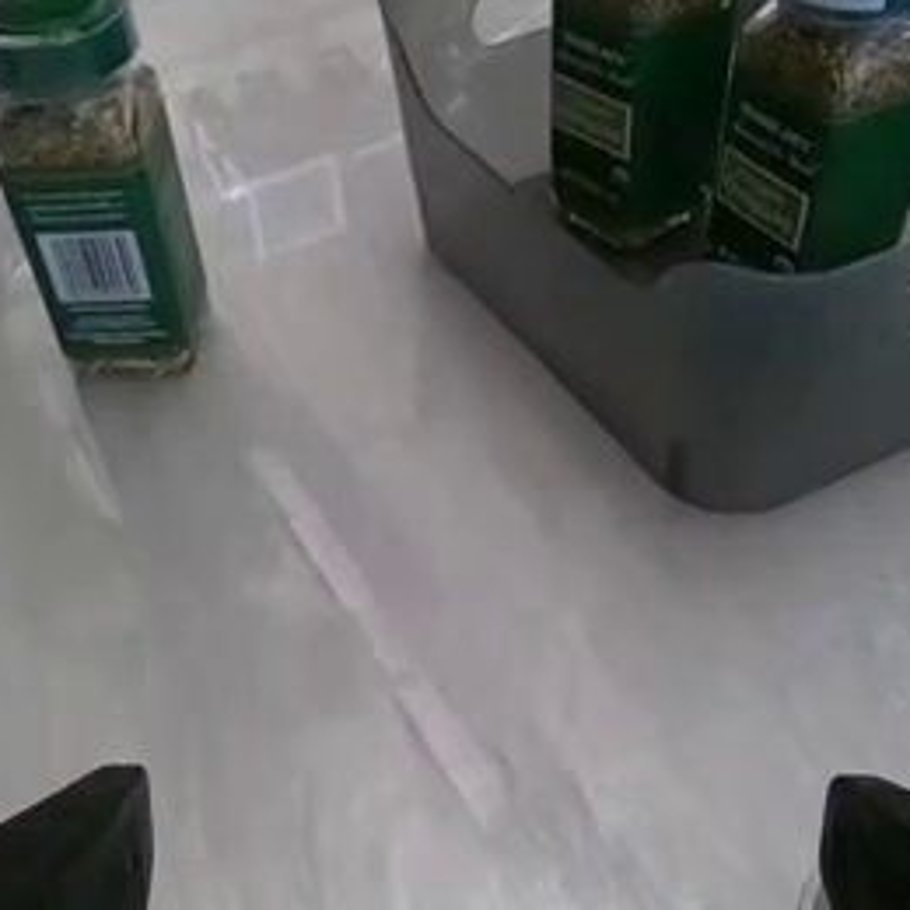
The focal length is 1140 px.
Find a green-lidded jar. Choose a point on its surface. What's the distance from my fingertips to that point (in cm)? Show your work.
Where the fingertips would meet: pixel (492, 816), depth ≈ 10.9 cm
Green-lidded jar: pixel (85, 176), depth ≈ 30.6 cm
Forward = object depth − fingertip depth = 30.6 − 10.9 = 19.7 cm
Right of the fingertips ≈ -9.1 cm
Down from the fingertips ≈ -14.0 cm
Total distance = √(forward² + right² + down²) = √(19.7² + (-9.1)² + (-14.0)²) = 25.8 cm
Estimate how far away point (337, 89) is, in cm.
47.8
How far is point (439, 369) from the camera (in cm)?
35.6
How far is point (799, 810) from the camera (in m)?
0.252
